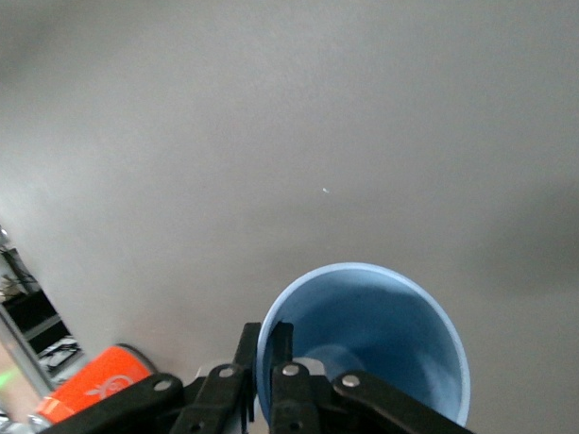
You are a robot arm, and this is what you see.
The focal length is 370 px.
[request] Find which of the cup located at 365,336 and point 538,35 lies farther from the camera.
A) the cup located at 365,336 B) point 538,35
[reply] B)
